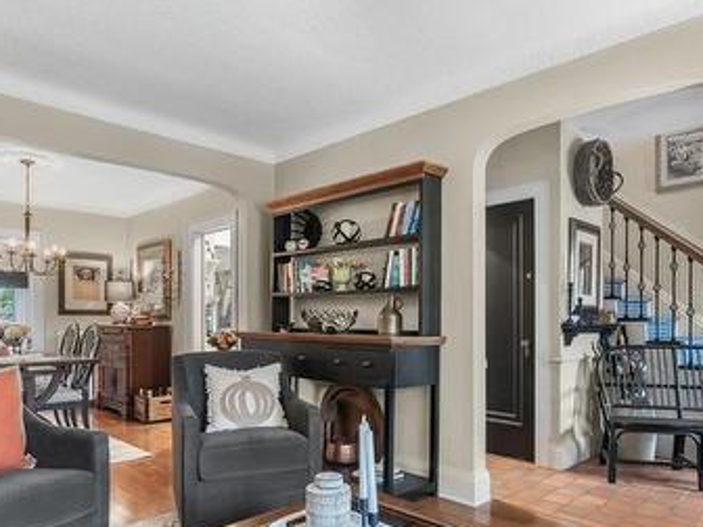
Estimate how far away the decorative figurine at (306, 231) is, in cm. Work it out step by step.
Endpoints: (306, 209), (306, 248)
Physical span ≈ 30.6 cm
Apparent span = 248 - 209 = 39 px
Focal length ≈ 530 px
Distance from the camera = focal length × physical span / apparent span = 530 × 30.6 / 39 = 415.8 cm
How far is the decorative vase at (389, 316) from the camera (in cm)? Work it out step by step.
Endpoints: (391, 296), (389, 336)
Physical span ≈ 25.9 cm
Apparent span = √((391 - 389)² + (336 - 296)²) = 40 px
Distance from the camera = focal length × physical span / apparent span = 530 × 25.9 / 40 = 343.2 cm
